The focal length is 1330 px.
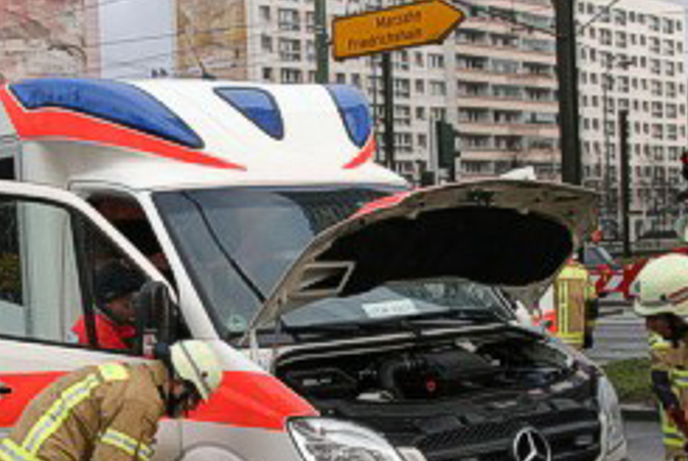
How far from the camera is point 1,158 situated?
719 cm

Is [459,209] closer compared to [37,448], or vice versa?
[37,448]

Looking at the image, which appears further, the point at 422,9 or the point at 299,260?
the point at 422,9

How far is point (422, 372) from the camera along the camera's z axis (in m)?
6.00

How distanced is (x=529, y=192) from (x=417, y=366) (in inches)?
39.8

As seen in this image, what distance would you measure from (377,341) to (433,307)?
0.64 meters

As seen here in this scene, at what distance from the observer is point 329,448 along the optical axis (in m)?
5.25

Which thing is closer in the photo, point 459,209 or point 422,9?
point 459,209

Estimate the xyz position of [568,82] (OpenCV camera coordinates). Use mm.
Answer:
(2602, -1702, 15808)

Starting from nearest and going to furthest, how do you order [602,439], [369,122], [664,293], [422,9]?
[664,293] < [602,439] < [369,122] < [422,9]

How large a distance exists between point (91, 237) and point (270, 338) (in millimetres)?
1161

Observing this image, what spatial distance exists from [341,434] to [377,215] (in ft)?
3.26

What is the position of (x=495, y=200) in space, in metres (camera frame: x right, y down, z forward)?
(0.71, -0.13, 6.30)

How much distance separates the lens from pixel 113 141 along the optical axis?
260 inches

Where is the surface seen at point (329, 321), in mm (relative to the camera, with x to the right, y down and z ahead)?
(-65, 418, 6091)

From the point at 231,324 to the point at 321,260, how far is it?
19.3 inches

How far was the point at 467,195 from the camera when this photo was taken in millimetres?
6034

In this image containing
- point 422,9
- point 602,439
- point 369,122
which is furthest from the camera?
point 422,9

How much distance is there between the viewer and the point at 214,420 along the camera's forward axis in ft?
18.6

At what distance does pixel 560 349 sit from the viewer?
6.54 meters

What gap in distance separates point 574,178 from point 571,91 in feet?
3.79

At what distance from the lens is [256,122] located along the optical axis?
7.00 metres

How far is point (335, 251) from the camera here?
587cm
